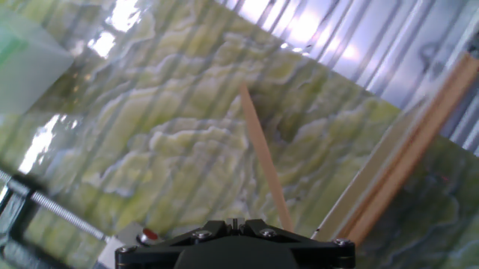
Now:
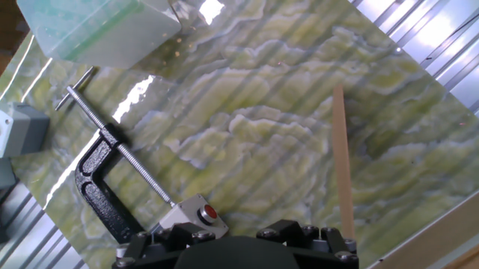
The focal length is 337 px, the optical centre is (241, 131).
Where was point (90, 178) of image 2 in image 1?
[6, 238]
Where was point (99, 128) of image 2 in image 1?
[6, 183]
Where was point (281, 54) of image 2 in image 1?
[183, 66]
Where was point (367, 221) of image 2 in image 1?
[298, 199]
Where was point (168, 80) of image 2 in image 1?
[72, 115]
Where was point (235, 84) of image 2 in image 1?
[145, 103]
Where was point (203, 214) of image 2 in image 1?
[143, 238]
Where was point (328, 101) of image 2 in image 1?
[237, 100]
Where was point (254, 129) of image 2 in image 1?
[175, 142]
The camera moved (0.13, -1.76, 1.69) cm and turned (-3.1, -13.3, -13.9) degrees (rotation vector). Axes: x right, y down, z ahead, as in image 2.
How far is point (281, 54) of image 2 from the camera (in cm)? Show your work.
Match in image 1: (183, 66)
Lens distortion: small
Corrected for the turn = (183, 66) rotated by (3.1, 13.3, 13.9) degrees = (280, 45)
Disparity in y = 45 - 54 = -9 px, too small to triangulate
Depth ≈ 47.3 cm
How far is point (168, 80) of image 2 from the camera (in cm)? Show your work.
Match in image 1: (72, 115)
Lens distortion: small
Corrected for the turn = (72, 115) rotated by (3.1, 13.3, 13.9) degrees = (170, 71)
Disparity in y = 71 - 80 = -9 px, too small to triangulate
Depth ≈ 52.5 cm
